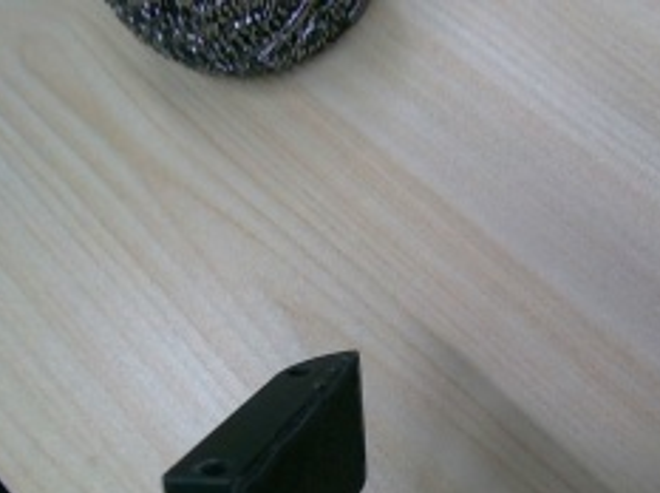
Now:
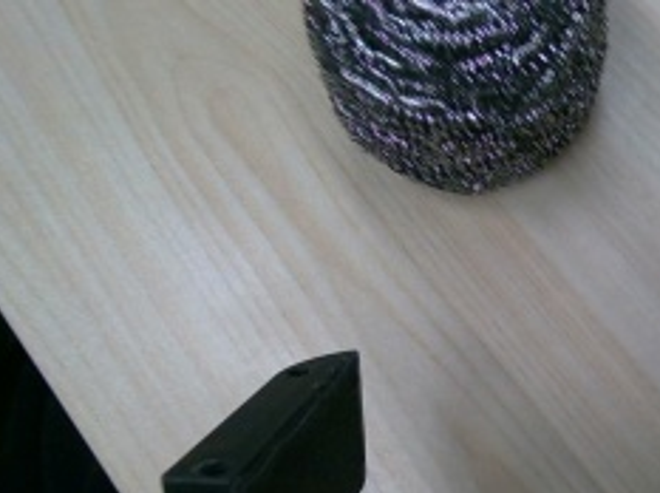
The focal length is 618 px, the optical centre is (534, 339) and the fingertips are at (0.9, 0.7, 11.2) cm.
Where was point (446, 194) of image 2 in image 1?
[244, 83]
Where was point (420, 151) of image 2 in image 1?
[204, 31]
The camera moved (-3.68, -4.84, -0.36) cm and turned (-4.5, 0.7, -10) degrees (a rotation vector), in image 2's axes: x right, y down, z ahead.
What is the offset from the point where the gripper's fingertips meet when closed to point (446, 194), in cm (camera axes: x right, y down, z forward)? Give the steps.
Same point in image 1: (244, 83)
Lens distortion: small
With the camera's turn undone = (244, 83) rotated by (4.5, -0.7, 10) degrees = (278, -27)
Parallax in y = -27 − 194 = -221 px
Pixels from centre = -27 − 339 = -366 px
Depth = (focal length × move down − pixels from centre × move ahead) ÷ parallax = (618 × (-4.84) − (-366) × (-0.36)) ÷ (-221) = (-2991.12 − 131.76) ÷ (-221) = -3122.88 ÷ (-221) = 14.1 cm
Right of the camera = (x − centre x) × depth ÷ focal length = (446 − 534) × 14.1 ÷ 618 = -2.0 cm
Down from the camera = (y − centre y) × depth ÷ focal length = (194 − 339) × 14.1 ÷ 618 = -3.3 cm
Offset = (right, down, depth) − fingertips = (-2.0, -3.3, 14.1) − (0.9, 0.7, 11.2) = (-2.9, -4.0, 2.9) cm
If I closed now, would that point be between the fingertips? no
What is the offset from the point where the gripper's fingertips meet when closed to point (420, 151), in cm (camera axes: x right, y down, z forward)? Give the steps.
Same point in image 1: (204, 31)
Lens distortion: small
With the camera's turn undone = (204, 31) rotated by (4.5, -0.7, 10) degrees = (244, -92)
Parallax in y = -92 − 151 = -243 px
Pixels from centre = -92 − 339 = -431 px
Depth = (focal length × move down − pixels from centre × move ahead) ÷ parallax = (618 × (-4.84) − (-431) × (-0.36)) ÷ (-243) = (-2991.12 − 155.16) ÷ (-243) = -3146.28 ÷ (-243) = 12.9 cm
Right of the camera = (x − centre x) × depth ÷ focal length = (420 − 534) × 12.9 ÷ 618 = -2.4 cm
Down from the camera = (y − centre y) × depth ÷ focal length = (151 − 339) × 12.9 ÷ 618 = -3.9 cm
Offset = (right, down, depth) − fingertips = (-2.4, -3.9, 12.9) − (0.9, 0.7, 11.2) = (-3.3, -4.6, 1.7) cm
If I closed now, would that point be between the fingertips? no
